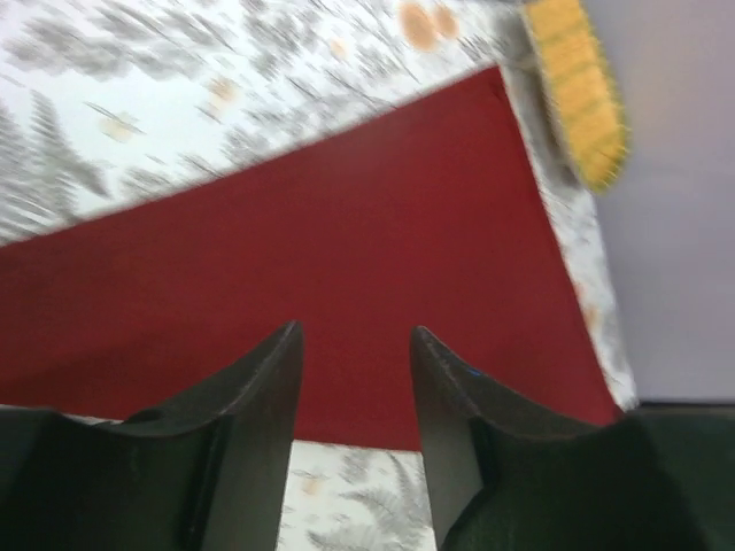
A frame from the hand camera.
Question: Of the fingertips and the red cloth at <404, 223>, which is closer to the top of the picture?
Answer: The red cloth at <404, 223> is nearer the top of the picture than the fingertips.

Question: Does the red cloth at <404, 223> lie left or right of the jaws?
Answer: From what I can see, right.

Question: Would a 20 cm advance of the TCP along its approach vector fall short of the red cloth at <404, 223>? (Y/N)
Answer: N

